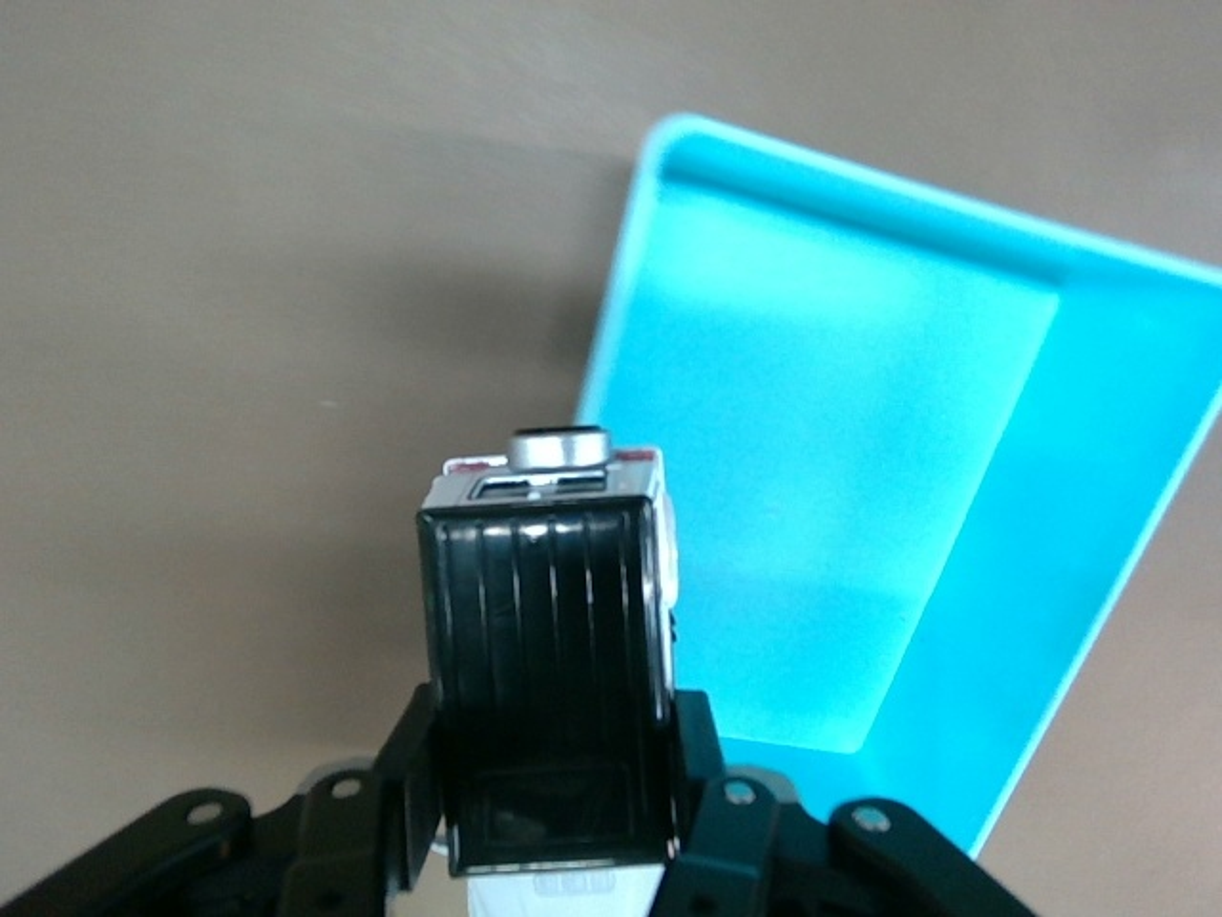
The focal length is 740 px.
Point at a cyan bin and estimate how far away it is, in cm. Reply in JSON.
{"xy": [927, 405], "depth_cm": 38.2}
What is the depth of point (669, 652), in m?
0.143
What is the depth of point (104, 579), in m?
0.375
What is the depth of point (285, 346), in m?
0.344
